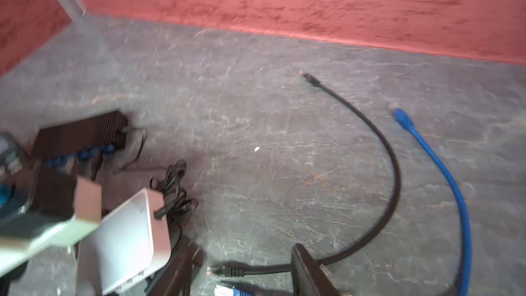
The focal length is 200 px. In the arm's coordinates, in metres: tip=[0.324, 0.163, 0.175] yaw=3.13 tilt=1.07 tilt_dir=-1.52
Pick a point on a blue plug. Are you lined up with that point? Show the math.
Blue plug: at (233, 295)
Spot straight below the gripper: (253, 275)
Gap right in the image ≈ -0.023 m
Gap up in the image ≈ -0.017 m
Image right, in the arm's axes = (cos(yaw), sin(yaw)) = (cos(3.13), sin(3.13)) = (-1.000, 0.012)
Image up, in the arm's axes = (-sin(yaw), cos(yaw)) = (-0.012, -1.000)
Move = gap right × image right + gap up × image up = -0.023 × (-1.000, 0.012) + (-0.017) × (-0.012, -1.000) = (0.023, 0.017) m
Goal = tip + move = (0.324, 0.163) + (0.023, 0.017) = (0.347, 0.180) m
Length of the move = √(0.023² + 0.017²) = 0.029 m
Lined up (within 0.02 m)? 0.029 ≥ 0.02, so no
